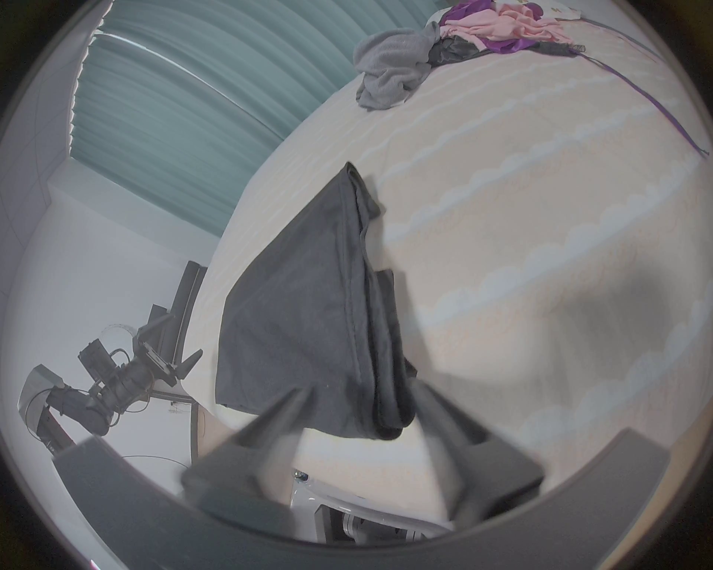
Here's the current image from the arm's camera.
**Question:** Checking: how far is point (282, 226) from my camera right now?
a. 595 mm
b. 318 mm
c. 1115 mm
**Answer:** b

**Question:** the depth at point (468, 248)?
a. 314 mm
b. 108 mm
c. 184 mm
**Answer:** b

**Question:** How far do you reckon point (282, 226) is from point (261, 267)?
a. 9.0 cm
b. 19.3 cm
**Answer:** a

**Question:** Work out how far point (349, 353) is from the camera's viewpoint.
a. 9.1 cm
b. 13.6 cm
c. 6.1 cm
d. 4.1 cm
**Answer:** b

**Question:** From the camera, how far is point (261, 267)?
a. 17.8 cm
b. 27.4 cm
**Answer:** b

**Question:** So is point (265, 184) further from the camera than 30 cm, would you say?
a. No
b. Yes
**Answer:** b

